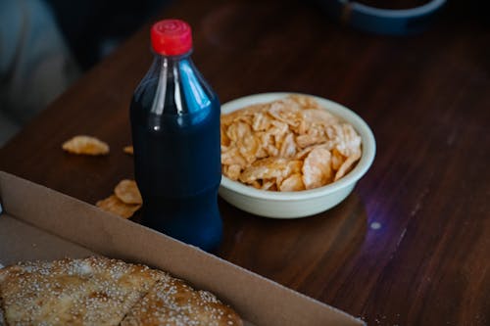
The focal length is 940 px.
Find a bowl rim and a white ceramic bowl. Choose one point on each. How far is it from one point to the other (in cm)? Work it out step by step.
Bowl rim: pixel (311, 192), depth ≈ 73.4 cm
White ceramic bowl: pixel (298, 197), depth ≈ 73.2 cm
Difference in the image plane ≈ 1.1 cm
Depth difference = 73.4 - 73.2 = 0.2 cm
Total distance = √(difference in the image plane² + depth difference²) = √(1.1² + 0.2²) = 1.1 cm
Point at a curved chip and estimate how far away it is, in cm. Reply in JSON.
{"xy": [85, 146], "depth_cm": 83.6}
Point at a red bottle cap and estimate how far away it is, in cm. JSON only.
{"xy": [171, 37], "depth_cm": 64.2}
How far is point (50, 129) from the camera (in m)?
0.869
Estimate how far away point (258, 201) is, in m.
0.744
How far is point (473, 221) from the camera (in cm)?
77.4
